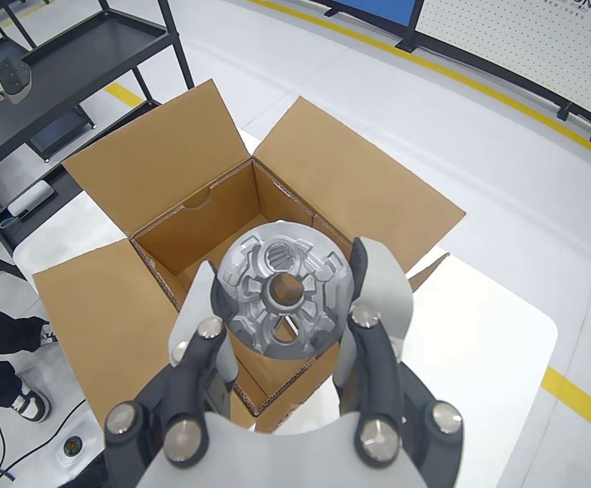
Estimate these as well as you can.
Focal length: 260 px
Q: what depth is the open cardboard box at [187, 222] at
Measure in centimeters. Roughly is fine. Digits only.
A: 44
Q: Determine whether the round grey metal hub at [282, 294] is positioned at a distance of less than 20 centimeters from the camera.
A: yes
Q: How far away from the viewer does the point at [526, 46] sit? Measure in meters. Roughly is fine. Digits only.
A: 1.49
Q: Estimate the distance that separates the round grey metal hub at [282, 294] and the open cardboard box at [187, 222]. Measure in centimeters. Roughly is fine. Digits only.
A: 38
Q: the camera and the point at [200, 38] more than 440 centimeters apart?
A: no
